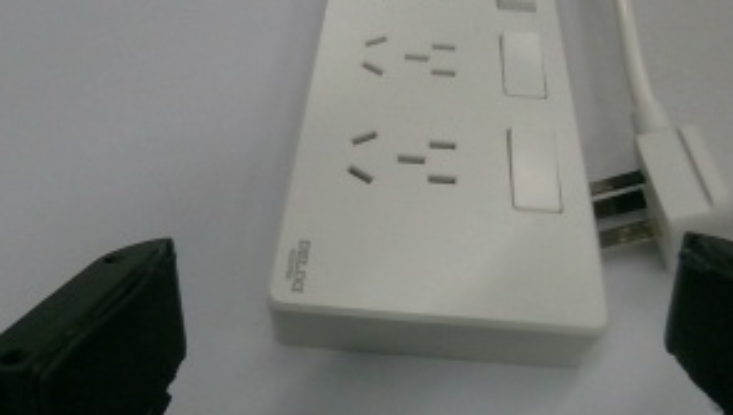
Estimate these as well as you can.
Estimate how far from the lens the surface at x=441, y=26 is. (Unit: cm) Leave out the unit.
19.4

